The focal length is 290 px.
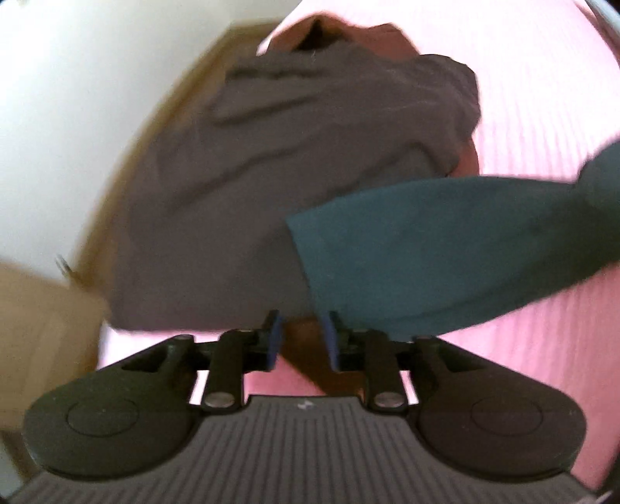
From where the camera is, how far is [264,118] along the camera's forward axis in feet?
0.834

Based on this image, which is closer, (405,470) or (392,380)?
(405,470)

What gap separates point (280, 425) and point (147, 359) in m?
0.053

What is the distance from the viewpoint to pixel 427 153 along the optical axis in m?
0.220

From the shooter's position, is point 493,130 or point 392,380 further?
point 493,130

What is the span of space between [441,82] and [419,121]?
3.87 inches

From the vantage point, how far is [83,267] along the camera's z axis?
44.65 inches

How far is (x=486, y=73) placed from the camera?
277 mm

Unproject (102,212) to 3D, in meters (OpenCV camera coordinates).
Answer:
(-1.034, -0.213, 1.173)

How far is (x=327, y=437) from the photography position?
5.1cm

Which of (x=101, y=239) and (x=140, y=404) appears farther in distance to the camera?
(x=101, y=239)

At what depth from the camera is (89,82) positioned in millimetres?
817

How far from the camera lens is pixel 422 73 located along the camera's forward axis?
0.863 ft

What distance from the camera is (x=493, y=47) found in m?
0.290

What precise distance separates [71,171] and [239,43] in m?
1.282

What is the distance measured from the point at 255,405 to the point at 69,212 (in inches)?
56.76

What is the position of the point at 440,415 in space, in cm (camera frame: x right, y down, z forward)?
(3.0, 3.6, 5.4)
